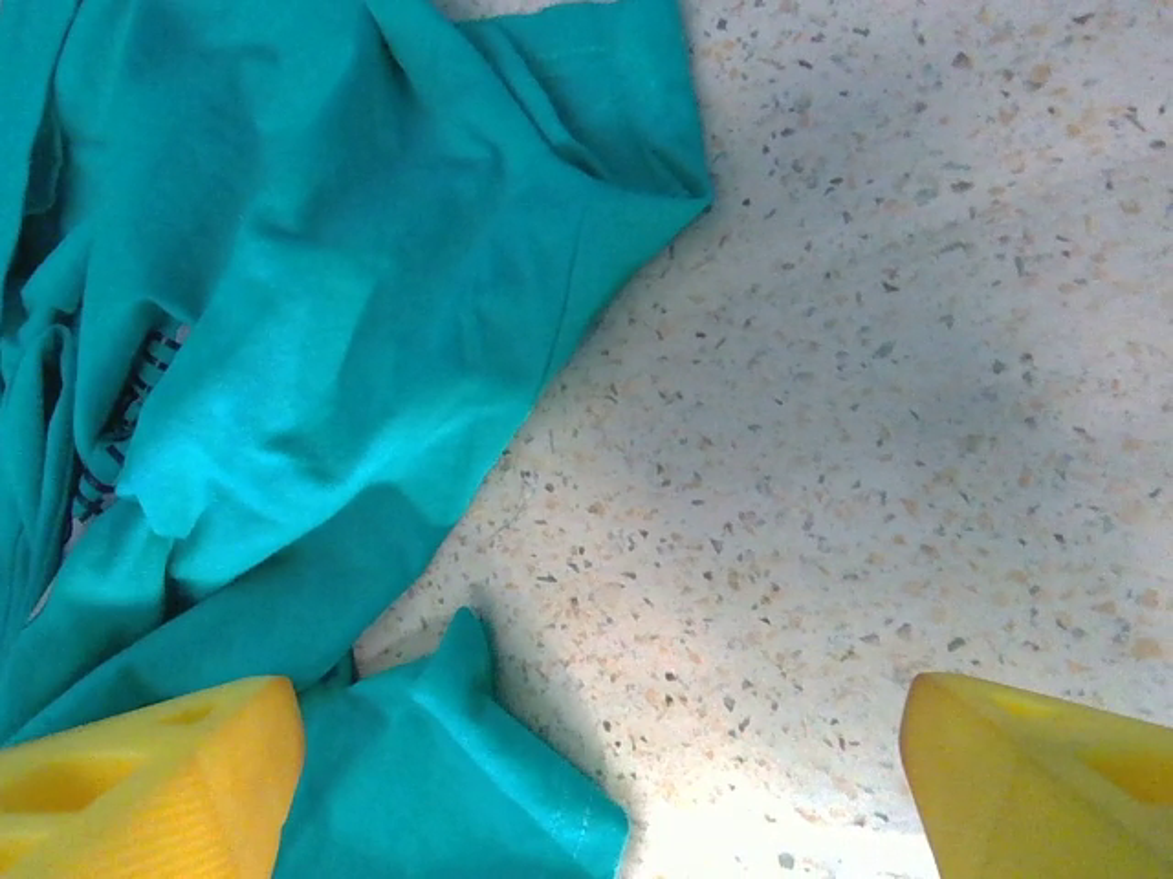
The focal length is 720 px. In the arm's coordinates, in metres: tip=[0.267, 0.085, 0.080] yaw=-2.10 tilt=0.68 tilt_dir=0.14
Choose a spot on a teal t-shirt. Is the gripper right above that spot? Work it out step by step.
Teal t-shirt: at (316, 237)
Spot straight below the gripper: (746, 621)
Gap right in the picture: about -0.087 m
Gap up in the picture: about 0.087 m
Picture right, in the arm's axes = (cos(yaw), sin(yaw)) = (cos(-2.10), sin(-2.10)) = (-0.505, -0.863)
Picture up, in the arm's axes = (-sin(yaw), cos(yaw)) = (0.863, -0.505)
Move = gap right * picture right + gap up * picture up = -0.087 * (-0.505, -0.863) + 0.087 * (0.863, -0.505) = (0.119, 0.031) m
Target = tip + move = (0.267, 0.085) + (0.119, 0.031) = (0.386, 0.116) m
Length of the move = sqrt(0.119^2 + 0.031^2) = 0.123 m
Lined up (within 0.02 m)? 0.123 >= 0.02, so no
